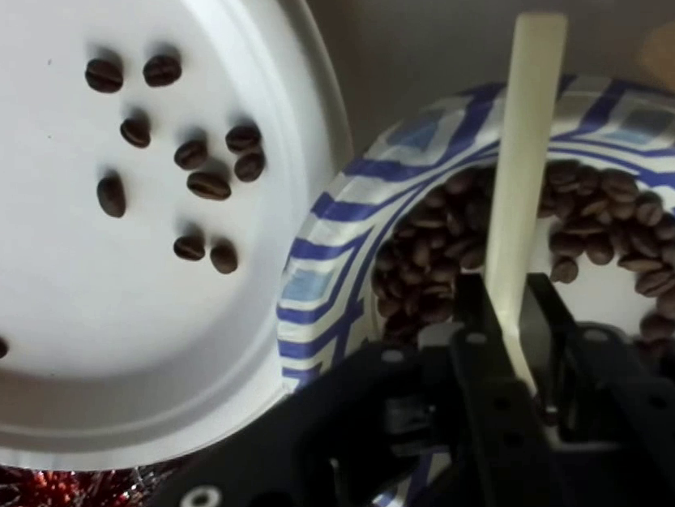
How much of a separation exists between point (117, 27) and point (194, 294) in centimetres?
8.4

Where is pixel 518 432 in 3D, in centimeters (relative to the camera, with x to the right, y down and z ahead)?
(2.8, 2.7, 8.9)

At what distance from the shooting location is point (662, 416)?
90 mm

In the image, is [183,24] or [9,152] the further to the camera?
[9,152]

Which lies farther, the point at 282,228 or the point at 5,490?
the point at 5,490

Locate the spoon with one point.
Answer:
(519, 191)

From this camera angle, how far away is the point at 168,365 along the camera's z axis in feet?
0.70

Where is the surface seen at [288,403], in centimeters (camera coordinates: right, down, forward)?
(-0.9, 2.7, 10.7)

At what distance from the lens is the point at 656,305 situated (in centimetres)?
17.9

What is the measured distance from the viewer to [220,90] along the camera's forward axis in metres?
0.17

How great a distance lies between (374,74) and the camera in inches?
6.62

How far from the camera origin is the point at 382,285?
17.8 centimetres

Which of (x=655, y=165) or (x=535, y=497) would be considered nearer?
(x=535, y=497)

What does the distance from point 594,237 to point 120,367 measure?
0.550 ft

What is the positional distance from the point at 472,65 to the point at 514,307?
68 millimetres

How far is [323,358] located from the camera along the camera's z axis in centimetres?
16.7

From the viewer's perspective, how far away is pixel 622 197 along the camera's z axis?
6.31 inches

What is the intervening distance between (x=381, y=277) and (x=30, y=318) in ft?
0.43
